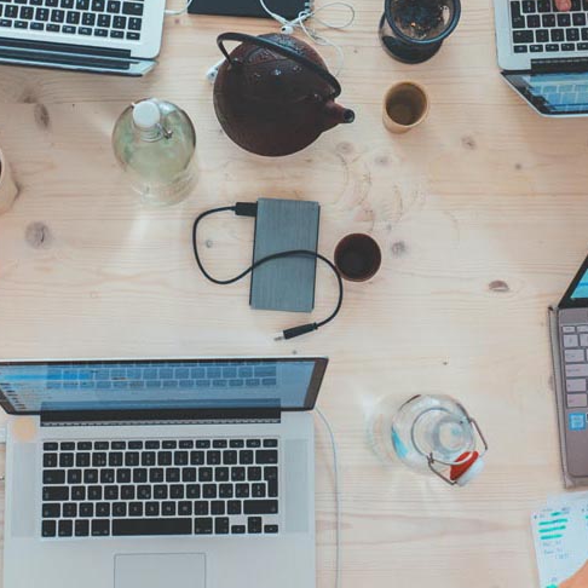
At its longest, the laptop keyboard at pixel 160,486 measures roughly 0.27 metres.
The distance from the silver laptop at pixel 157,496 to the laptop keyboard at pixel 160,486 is 0.01 metres.
